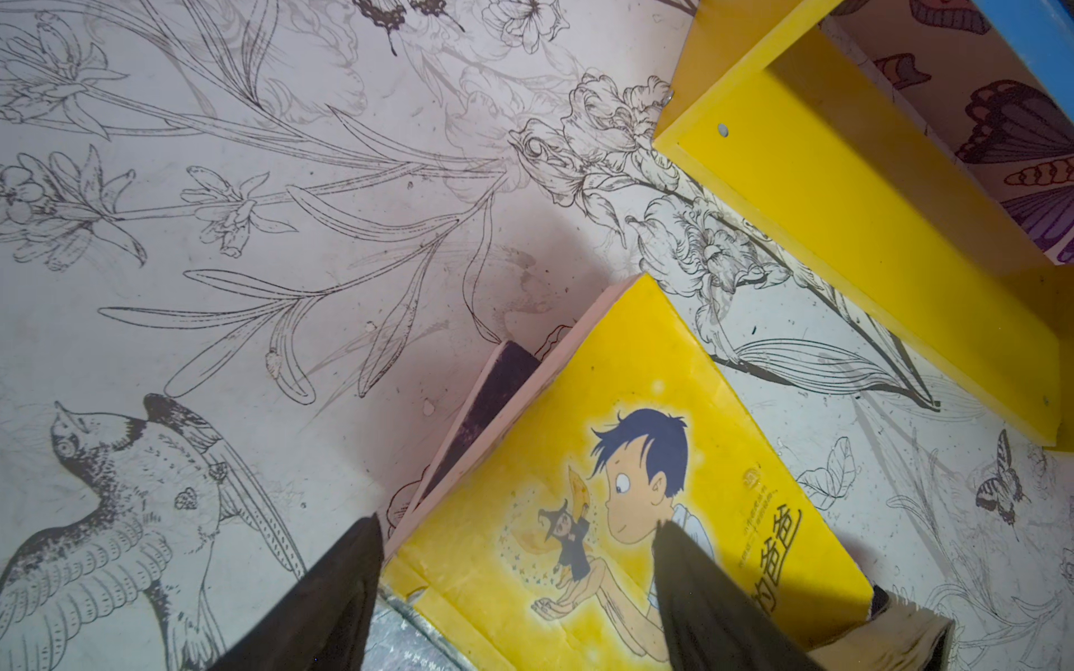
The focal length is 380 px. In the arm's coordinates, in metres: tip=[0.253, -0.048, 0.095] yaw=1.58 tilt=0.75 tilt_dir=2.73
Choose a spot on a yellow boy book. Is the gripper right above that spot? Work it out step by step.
Yellow boy book: at (624, 443)
Where the gripper would land: (472, 508)
Offset right in the picture ≈ 0.062 m
Offset up in the picture ≈ 0.018 m
Picture right, in the arm's axes = (cos(yaw), sin(yaw)) = (cos(1.58), sin(1.58)) = (-0.009, 1.000)
Picture up, in the arm's axes = (-sin(yaw), cos(yaw)) = (-1.000, -0.009)
Move = offset right * picture right + offset up * picture up = 0.062 * (-0.009, 1.000) + 0.018 * (-1.000, -0.009) = (-0.019, 0.062) m
Target = tip + move = (0.253, -0.048) + (-0.019, 0.062) = (0.234, 0.014) m
Length of the move = sqrt((-0.019)^2 + 0.062^2) = 0.065 m
Lined up (within 0.02 m)? 0.065 >= 0.02, so no
